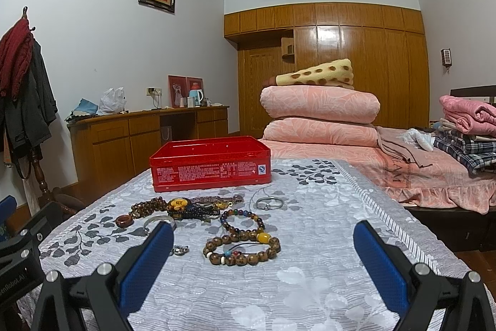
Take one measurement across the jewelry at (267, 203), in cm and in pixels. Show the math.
Real size ~ 4.8 cm
Endpoints: (255, 205), (284, 201)
Apparent size = sqrt((284 - 255)**2 + (205 - 201)**2) = 29 px
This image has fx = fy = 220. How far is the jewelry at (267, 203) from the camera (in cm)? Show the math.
Distance from the camera = focal length * real size / apparent size = 220 * 4.8 / 29 = 36.4 cm
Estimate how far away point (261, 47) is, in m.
3.855
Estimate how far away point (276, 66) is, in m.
3.831
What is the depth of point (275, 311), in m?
0.146
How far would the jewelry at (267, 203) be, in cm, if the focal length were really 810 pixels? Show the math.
Distance from the camera = focal length * real size / apparent size = 810 * 4.8 / 29 = 134.1 cm
